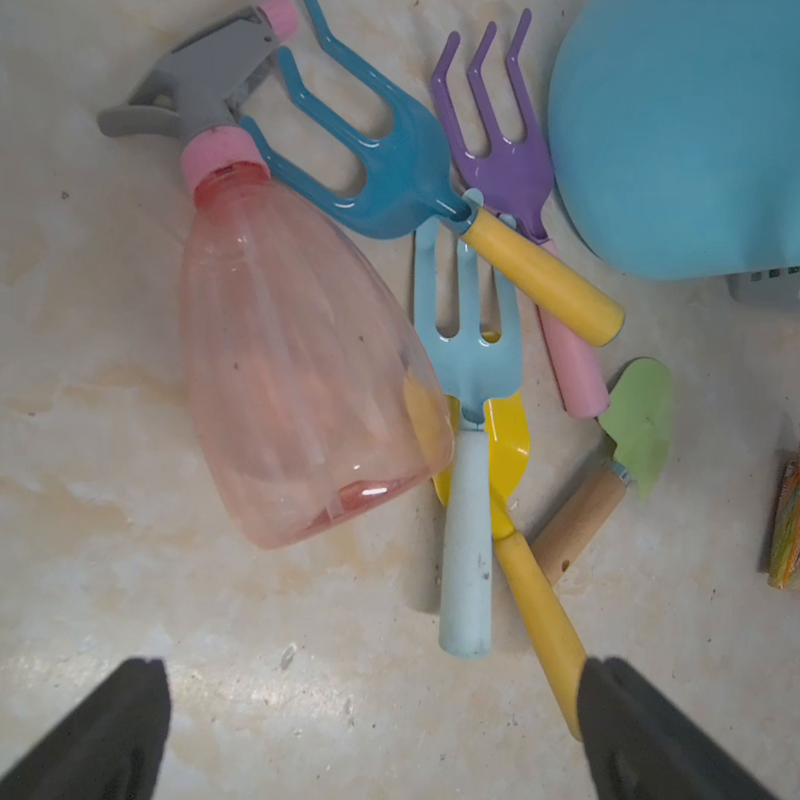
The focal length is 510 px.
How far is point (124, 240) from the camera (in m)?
0.195
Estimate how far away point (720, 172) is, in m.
0.224
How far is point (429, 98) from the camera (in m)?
0.265
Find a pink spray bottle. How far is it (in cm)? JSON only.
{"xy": [318, 405], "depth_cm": 15.1}
